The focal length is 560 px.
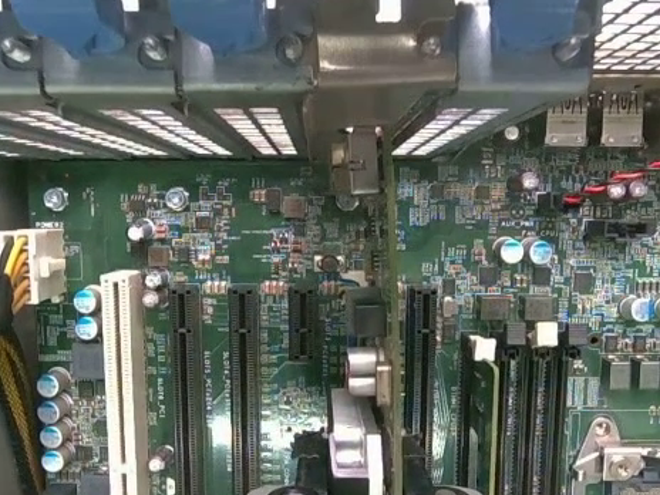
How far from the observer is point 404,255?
19.6 centimetres

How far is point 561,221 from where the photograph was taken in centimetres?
19.5

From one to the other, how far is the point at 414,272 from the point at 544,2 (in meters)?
0.130

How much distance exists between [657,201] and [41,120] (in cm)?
19.1

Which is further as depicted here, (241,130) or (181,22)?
(241,130)

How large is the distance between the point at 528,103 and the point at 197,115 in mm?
59

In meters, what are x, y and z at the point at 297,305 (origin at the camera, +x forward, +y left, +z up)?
(0.189, 0.011, -0.020)

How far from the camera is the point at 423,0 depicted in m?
0.081

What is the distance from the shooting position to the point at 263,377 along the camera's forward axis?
0.646 ft

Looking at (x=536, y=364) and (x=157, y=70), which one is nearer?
(x=157, y=70)

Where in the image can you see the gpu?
(359, 443)

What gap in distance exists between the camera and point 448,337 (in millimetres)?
196

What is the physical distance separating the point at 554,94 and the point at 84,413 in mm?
184

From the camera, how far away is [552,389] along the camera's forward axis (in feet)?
0.645

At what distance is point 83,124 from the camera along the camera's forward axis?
114mm

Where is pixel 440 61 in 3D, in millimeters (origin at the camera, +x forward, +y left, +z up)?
(83, -16, 27)

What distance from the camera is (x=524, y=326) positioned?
18.0 centimetres

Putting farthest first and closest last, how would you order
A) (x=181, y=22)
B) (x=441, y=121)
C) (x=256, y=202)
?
(x=256, y=202)
(x=441, y=121)
(x=181, y=22)
